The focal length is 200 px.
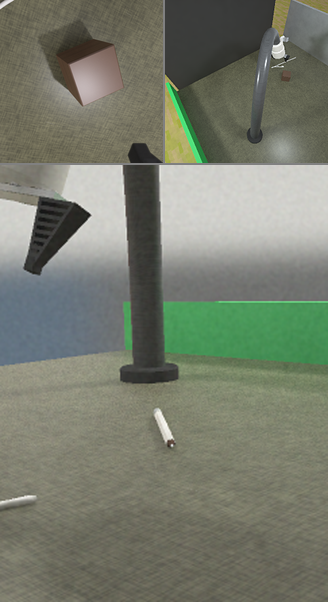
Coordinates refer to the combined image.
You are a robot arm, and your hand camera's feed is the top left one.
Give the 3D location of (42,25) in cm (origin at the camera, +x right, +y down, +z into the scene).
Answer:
(-4.9, -7.1, 24.3)

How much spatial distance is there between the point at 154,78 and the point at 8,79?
9.02 inches

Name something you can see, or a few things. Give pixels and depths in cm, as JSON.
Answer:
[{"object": "cube", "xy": [91, 70], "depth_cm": 22.3}]

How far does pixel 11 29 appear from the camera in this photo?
0.23m

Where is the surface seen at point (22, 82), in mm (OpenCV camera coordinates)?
(-79, 1, 256)

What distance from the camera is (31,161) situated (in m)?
0.30

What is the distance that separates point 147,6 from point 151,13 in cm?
1.3

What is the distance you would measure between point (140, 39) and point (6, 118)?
22.5 cm

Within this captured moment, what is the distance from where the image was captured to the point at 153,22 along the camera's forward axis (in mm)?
300

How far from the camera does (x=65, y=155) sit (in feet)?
1.05

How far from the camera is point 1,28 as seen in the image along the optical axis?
226 millimetres

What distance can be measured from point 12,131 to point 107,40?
18.8 centimetres

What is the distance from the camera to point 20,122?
27.3cm

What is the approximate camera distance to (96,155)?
343 mm

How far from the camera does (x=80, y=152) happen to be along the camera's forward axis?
0.33 m
